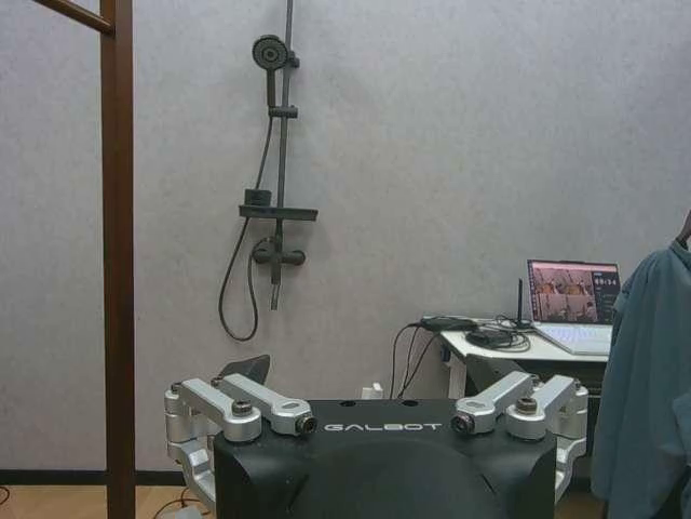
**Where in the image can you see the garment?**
(648, 378)

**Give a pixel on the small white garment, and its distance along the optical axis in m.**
no small white garment in this image

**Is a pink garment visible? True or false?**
false

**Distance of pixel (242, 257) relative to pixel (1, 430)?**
1.17m

